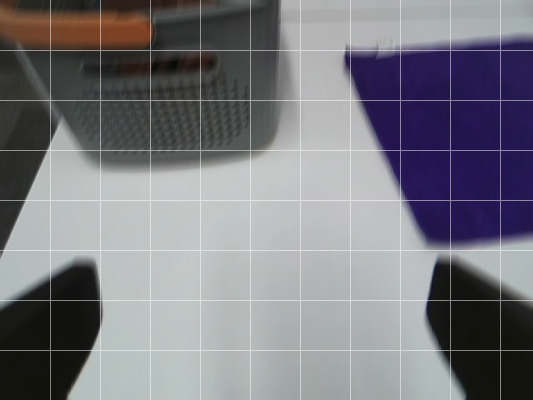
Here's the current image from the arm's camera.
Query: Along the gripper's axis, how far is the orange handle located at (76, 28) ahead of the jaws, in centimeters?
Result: 24.6 centimetres
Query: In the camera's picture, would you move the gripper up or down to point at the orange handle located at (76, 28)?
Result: up
